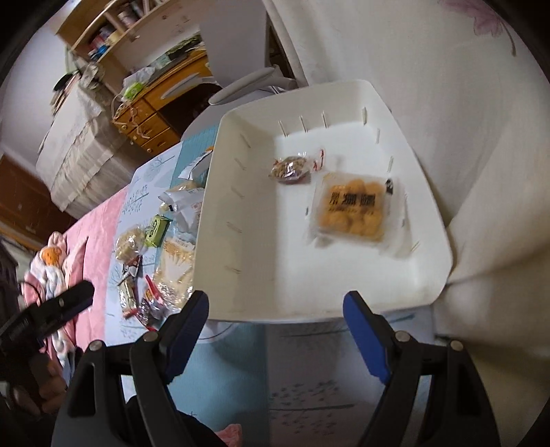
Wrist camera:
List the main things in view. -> white bin, small packs, table, wooden desk, office chair, curtain, black gripper
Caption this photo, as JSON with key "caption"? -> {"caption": "A white bin holding two packaged items, beside a table with more small packs"}
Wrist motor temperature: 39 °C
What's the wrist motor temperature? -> 39 °C
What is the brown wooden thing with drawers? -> a desk
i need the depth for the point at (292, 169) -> 29.3 cm.
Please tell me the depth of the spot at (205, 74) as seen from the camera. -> 84.9 cm.
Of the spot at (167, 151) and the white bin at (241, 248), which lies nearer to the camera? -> The white bin at (241, 248).
